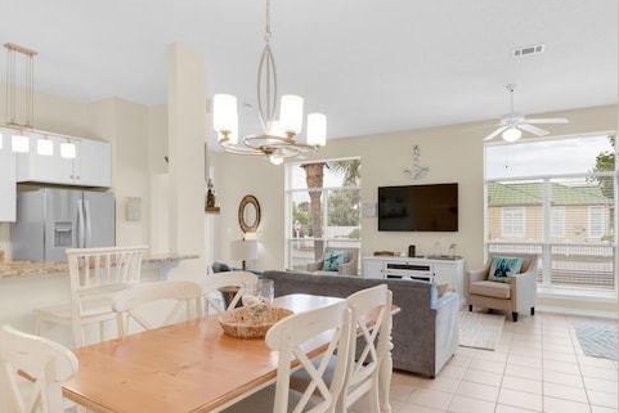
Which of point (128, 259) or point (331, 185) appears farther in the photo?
point (331, 185)

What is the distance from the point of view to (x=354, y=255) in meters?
7.12

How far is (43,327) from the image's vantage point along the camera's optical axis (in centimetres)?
270

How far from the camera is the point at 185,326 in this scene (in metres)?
2.19

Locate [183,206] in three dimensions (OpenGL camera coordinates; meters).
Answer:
(-1.10, 0.00, -3.61)

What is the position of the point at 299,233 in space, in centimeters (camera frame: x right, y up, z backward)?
(-19, -55, -811)

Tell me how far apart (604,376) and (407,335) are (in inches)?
68.1

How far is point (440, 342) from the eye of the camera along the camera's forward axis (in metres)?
3.28

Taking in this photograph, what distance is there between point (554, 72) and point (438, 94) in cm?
129

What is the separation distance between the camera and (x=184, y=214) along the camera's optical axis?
11.9ft

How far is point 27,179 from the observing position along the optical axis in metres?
4.62

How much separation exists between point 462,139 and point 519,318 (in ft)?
9.36

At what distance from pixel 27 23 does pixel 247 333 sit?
3.16 m

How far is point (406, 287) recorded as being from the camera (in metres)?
3.26

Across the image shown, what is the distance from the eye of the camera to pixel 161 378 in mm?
1467

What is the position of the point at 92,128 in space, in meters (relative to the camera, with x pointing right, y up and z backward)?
(-2.79, 1.01, -5.41)

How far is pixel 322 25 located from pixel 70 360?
9.85 ft

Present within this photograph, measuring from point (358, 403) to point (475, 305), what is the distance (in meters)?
3.28

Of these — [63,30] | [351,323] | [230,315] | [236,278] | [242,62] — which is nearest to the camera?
[351,323]

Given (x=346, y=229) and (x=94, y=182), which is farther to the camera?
(x=346, y=229)

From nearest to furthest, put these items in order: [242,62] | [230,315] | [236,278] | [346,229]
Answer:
[230,315]
[236,278]
[242,62]
[346,229]

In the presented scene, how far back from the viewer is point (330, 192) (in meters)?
7.84

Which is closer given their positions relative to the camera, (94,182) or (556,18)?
(556,18)
